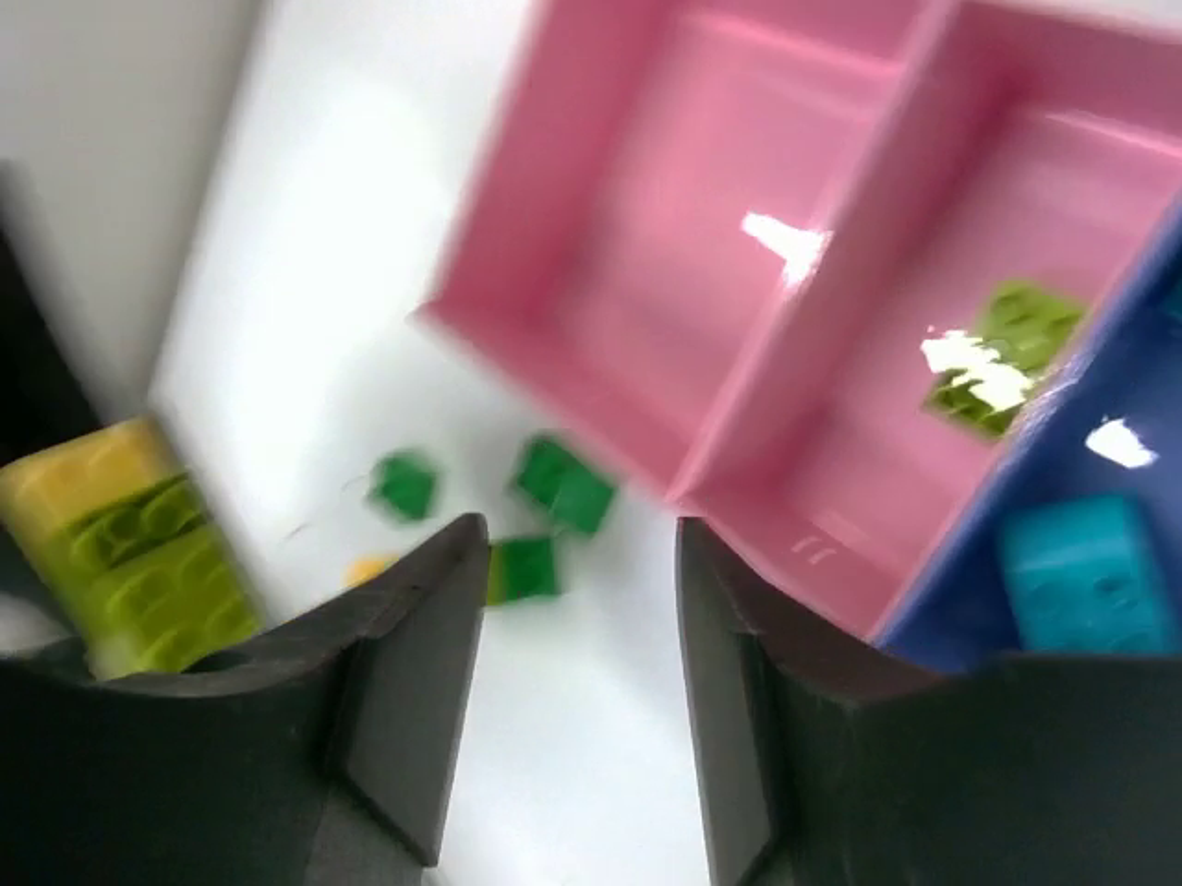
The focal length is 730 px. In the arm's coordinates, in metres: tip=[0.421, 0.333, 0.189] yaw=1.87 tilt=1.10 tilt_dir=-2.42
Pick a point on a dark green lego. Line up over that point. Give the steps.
Dark green lego: at (577, 497)
Spot straight below the gripper: (858, 514)
Offset right in the picture ≈ -0.127 m
Offset up in the picture ≈ 0.007 m
Picture right, in the arm's axes = (cos(yaw), sin(yaw)) = (cos(1.87), sin(1.87)) = (-0.295, 0.956)
Picture up, in the arm's axes = (-sin(yaw), cos(yaw)) = (-0.956, -0.295)
Move = offset right × picture right + offset up × picture up = -0.127 × (-0.295, 0.956) + 0.007 × (-0.956, -0.295) = (0.031, -0.123) m
New position = tip + move = (0.421, 0.333) + (0.031, -0.123) = (0.452, 0.210) m
Distance to move = √(0.031² + (-0.123)²) = 0.127 m
Lined up to begin with (within 0.02 m)? 0.127 ≥ 0.02, so no
